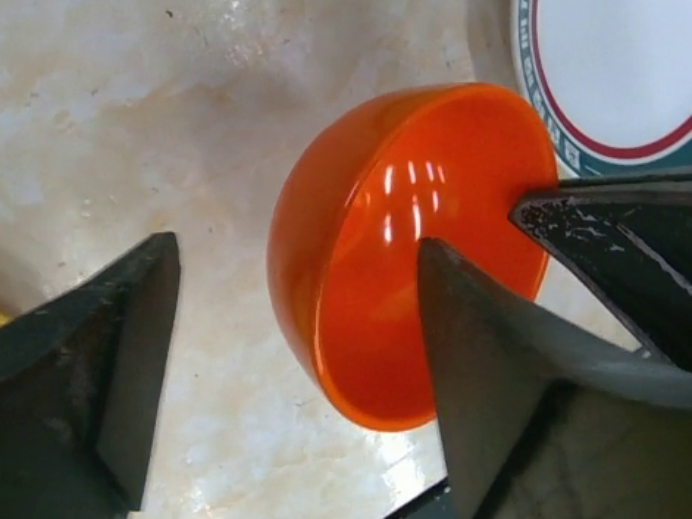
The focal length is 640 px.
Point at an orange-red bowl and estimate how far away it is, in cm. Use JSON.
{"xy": [419, 168], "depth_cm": 22.9}
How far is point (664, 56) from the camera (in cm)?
35.3
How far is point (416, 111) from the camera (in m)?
0.171
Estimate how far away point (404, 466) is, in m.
0.346
